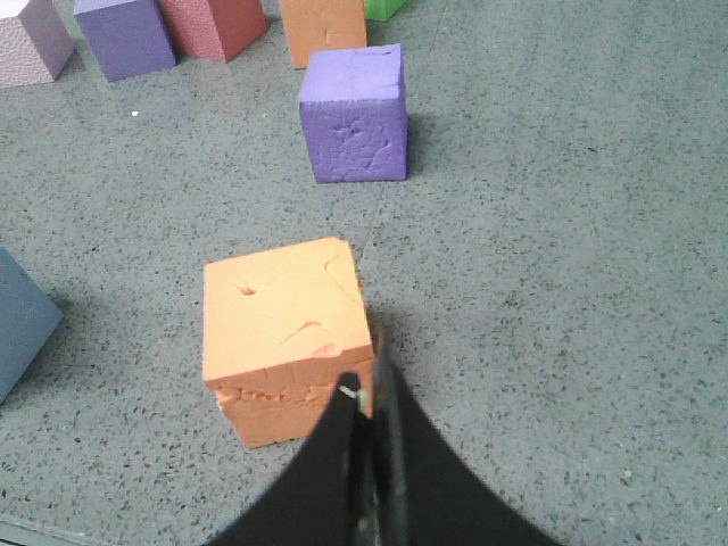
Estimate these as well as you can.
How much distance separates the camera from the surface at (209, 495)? Roughly 23.6 cm from the viewpoint.
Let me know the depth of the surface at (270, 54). About 48.6 cm.
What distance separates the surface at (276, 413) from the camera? It's roughly 22.8 cm from the lens.
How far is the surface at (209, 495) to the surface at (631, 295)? approx 21.7 cm
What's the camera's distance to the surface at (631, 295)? Around 27.8 cm.
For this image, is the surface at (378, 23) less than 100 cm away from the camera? Yes.
